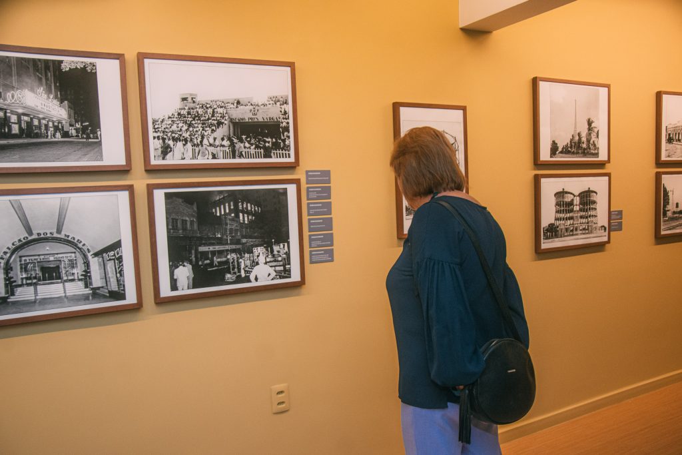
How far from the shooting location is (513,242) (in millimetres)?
2951

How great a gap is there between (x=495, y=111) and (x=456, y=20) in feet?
1.88

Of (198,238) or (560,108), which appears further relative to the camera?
(560,108)

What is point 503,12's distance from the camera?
97.8 inches

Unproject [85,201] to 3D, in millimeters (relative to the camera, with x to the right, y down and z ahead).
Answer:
(-1017, -103, 1896)

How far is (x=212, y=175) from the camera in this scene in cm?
214

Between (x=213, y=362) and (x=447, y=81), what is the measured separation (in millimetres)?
1944

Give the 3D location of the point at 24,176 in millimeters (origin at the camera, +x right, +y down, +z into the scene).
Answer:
(-1214, -194, 1829)

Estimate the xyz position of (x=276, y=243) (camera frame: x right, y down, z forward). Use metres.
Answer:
(-0.31, 0.08, 2.25)

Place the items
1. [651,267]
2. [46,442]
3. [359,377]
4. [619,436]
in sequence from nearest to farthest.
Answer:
[46,442], [359,377], [619,436], [651,267]

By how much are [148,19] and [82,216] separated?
34.1 inches

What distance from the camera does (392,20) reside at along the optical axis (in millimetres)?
2521

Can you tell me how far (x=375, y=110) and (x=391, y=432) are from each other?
1735 mm

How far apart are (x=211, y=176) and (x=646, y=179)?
10.2 ft

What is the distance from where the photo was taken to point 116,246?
195 cm

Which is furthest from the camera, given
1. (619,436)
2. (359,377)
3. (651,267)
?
(651,267)

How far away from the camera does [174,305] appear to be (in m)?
2.10

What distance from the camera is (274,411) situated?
229 centimetres

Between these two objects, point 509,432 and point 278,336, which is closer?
point 278,336

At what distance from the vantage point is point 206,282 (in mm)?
2121

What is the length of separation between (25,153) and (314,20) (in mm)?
1395

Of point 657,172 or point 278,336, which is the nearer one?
point 278,336

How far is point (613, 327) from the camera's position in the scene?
11.1 feet
